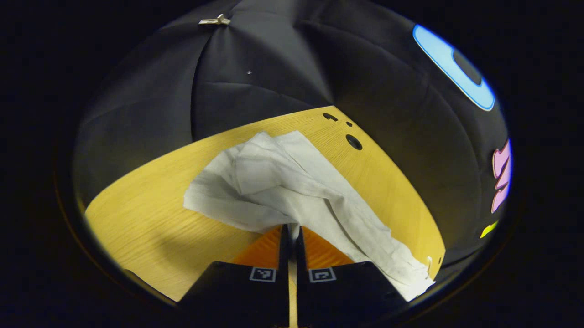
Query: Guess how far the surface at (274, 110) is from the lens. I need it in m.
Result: 0.483 metres
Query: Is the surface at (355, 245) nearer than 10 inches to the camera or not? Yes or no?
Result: Yes
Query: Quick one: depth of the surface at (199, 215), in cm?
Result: 10.6 centimetres
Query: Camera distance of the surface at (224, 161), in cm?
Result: 14.3 centimetres
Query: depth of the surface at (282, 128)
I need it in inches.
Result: 9.3 inches
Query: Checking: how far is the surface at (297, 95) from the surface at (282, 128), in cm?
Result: 28.5 centimetres
